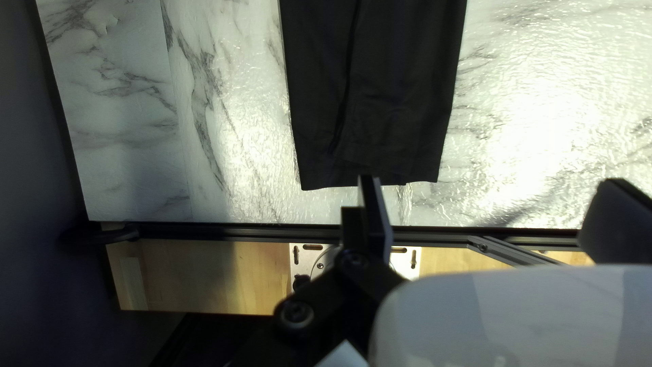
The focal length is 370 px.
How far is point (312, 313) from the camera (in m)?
0.097
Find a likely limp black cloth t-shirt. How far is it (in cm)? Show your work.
Pixel: (372, 49)
Opposite edges: (289, 94), (452, 94)
Span in pixels = 452 − 289 = 163 px
Actual span ≈ 19.7 cm
Distance from the camera = focal length × actual span ÷ span in pixels = 370 × 19.7 ÷ 163 = 44.7 cm
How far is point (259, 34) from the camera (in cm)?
44.4
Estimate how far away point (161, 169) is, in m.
0.512
